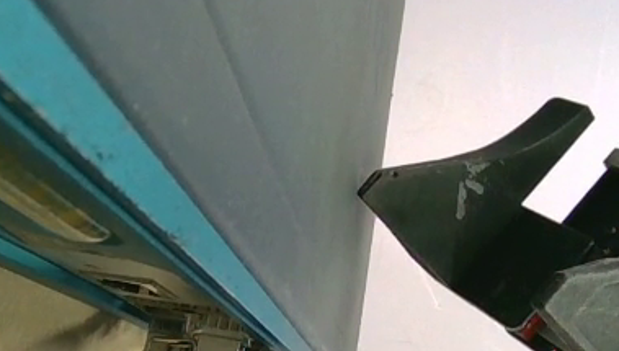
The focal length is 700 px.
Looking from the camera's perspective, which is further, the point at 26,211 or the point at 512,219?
the point at 512,219

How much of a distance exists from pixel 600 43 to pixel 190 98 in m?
0.710

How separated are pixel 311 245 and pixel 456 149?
1.921 feet

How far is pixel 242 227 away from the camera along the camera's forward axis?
87 millimetres

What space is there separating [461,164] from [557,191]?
17.67 inches

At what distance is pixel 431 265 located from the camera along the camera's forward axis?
0.979 feet

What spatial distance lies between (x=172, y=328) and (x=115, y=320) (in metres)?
0.024

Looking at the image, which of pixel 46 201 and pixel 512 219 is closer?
pixel 46 201

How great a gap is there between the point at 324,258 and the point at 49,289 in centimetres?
7.8

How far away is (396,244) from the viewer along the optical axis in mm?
732

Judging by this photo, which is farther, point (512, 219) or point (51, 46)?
point (512, 219)

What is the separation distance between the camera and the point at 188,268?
0.239ft

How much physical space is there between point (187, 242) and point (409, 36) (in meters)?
0.695

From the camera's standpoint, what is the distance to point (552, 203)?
2.305 feet

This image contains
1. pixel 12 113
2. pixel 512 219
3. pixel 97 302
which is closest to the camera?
pixel 12 113

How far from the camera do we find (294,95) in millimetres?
116

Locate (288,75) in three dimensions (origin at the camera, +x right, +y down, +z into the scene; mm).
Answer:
(-4, -15, 110)

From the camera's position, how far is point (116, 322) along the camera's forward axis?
0.159 meters

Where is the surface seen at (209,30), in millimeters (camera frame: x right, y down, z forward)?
(-9, -13, 66)

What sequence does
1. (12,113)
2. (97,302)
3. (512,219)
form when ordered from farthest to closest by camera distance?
(512,219) → (97,302) → (12,113)

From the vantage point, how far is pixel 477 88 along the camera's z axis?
0.721m

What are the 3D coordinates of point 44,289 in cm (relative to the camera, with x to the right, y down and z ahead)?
(-4.9, 2.1, 12.5)

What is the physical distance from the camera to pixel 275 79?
100 millimetres
